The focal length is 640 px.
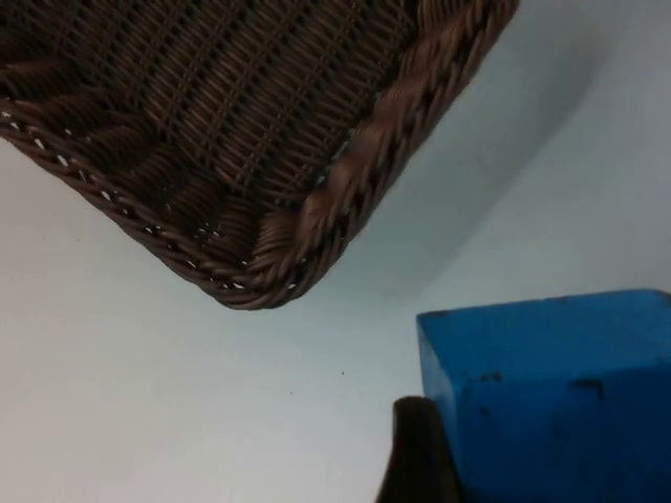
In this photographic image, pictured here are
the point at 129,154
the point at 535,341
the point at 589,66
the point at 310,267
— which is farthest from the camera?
the point at 589,66

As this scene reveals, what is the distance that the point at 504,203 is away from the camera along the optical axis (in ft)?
1.033

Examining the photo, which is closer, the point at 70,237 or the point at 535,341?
the point at 535,341

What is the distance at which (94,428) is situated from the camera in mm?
329

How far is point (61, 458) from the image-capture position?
1.084ft

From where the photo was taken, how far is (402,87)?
280 millimetres

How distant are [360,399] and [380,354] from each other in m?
0.025

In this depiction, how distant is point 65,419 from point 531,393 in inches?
11.67

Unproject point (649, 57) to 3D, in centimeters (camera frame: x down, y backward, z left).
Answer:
(-10.2, -30.9, -15.1)

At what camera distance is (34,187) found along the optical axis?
33.0 centimetres

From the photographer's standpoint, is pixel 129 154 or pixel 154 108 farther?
pixel 154 108

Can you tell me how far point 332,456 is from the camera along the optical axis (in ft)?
1.054

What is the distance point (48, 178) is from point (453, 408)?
0.295 meters

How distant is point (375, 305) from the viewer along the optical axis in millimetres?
319

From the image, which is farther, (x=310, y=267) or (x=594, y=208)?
(x=594, y=208)

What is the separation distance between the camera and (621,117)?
1.019 feet

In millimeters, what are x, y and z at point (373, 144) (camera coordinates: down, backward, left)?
(-52, -263, -16)

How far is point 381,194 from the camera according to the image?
0.259m

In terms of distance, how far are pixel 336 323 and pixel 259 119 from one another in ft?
0.350

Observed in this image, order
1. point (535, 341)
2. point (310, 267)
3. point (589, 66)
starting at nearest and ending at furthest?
point (535, 341), point (310, 267), point (589, 66)

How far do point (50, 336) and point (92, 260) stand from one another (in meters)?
0.045

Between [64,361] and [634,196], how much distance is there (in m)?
0.295

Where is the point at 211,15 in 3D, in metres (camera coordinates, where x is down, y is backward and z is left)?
(-0.122, -0.309, 0.059)
